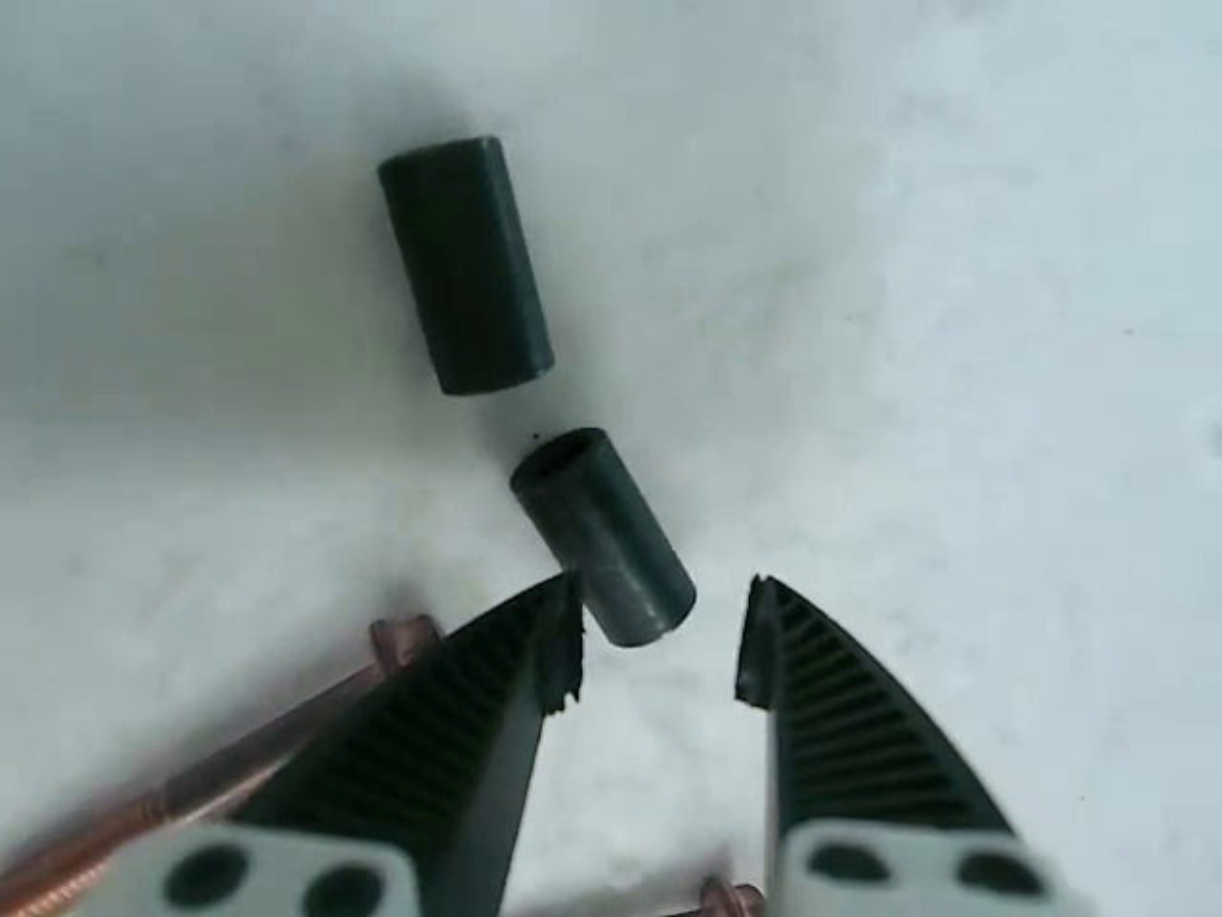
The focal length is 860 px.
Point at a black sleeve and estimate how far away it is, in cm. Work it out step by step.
Position in the image: (600, 533)
Opposite edges: (547, 443), (662, 634)
Apparent span = √((662 − 547)² + (634 − 443)²) = 223 px
True span ≈ 3.9 cm
Depth = focal length × true span ÷ apparent span = 860 × 3.9 ÷ 223 = 15.0 cm
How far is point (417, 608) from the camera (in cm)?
14.4
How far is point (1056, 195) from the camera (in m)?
0.183
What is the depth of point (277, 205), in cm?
12.2
